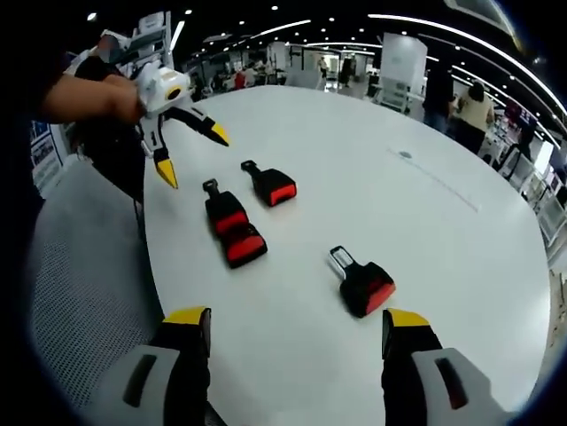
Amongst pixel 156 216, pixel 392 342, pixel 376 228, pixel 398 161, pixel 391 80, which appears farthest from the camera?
pixel 391 80

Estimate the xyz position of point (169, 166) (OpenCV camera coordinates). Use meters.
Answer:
(-0.195, -0.087, 0.254)

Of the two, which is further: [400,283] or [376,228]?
[376,228]

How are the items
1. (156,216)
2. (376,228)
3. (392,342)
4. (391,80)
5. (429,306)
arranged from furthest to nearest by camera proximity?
(391,80) > (156,216) > (376,228) > (429,306) > (392,342)

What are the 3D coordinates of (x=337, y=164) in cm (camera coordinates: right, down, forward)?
(10.4, -11.7, 37.9)

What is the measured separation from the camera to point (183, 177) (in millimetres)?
372

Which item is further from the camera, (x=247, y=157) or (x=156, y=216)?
(x=247, y=157)

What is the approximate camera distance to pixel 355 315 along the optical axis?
18.1 centimetres

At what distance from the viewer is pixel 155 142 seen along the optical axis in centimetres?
22.9

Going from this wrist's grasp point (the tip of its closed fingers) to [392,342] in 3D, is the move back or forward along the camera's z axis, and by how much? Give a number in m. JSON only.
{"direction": "back", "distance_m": 0.058}

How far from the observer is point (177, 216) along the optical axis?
288 mm

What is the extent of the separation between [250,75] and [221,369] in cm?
557.3

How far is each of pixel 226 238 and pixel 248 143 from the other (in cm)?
33.8

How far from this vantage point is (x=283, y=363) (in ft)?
0.488

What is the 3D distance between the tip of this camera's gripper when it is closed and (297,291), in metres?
0.081

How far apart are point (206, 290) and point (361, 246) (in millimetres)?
210

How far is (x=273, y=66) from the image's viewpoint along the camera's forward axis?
3.876 meters

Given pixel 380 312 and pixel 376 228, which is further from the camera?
pixel 376 228

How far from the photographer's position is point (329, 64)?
3.523m

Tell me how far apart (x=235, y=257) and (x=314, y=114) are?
2.104 ft

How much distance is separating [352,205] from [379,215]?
4.9 cm

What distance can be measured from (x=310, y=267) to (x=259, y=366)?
0.131m

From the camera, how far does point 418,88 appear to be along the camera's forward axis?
217.8cm

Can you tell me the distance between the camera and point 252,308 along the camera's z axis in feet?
0.625

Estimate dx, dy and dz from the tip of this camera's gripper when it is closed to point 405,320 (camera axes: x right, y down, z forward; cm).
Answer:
(5.9, -0.7, -4.9)

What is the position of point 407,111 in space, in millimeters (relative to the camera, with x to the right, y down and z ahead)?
(1842, -1688, 2149)

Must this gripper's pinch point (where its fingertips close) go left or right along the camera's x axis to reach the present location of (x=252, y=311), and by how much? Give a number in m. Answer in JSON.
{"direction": "left", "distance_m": 0.044}
